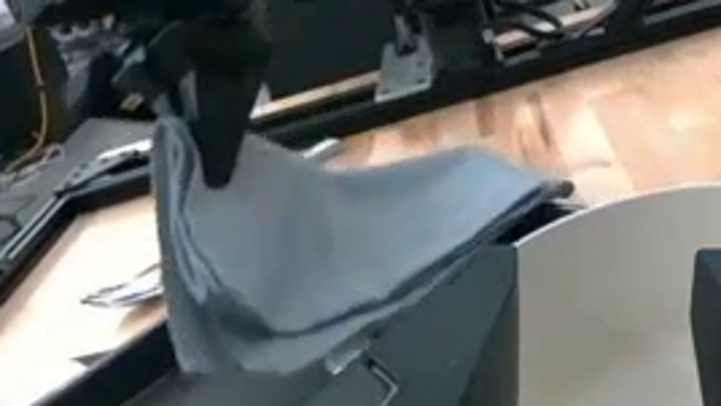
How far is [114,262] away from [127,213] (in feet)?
0.319

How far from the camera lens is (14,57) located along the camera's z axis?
3.875 metres

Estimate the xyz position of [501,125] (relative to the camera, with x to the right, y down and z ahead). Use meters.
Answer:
(0.110, -0.060, 0.666)

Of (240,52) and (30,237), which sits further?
(30,237)

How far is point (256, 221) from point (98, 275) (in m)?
0.254

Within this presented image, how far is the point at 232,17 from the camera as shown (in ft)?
1.440

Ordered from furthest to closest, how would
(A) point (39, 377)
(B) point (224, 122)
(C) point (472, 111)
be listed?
(C) point (472, 111) → (A) point (39, 377) → (B) point (224, 122)

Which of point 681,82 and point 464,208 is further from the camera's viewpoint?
point 681,82

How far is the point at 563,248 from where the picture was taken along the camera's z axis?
1.092 ft

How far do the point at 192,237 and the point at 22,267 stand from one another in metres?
0.355

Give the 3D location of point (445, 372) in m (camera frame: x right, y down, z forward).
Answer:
(0.007, 0.014, 0.073)

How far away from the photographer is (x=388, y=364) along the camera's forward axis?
0.075m

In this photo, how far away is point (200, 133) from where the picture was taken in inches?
17.38

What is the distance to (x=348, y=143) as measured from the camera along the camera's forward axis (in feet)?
2.464

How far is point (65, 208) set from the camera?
2.658 feet

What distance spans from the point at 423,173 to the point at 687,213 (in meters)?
0.212

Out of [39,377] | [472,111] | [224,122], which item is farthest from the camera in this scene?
[472,111]

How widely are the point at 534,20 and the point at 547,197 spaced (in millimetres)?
309

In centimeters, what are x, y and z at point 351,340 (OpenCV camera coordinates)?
(-0.2, 6.8, 45.2)

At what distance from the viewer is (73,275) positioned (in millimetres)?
685

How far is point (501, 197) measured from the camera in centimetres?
49.3

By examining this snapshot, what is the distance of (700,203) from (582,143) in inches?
10.60
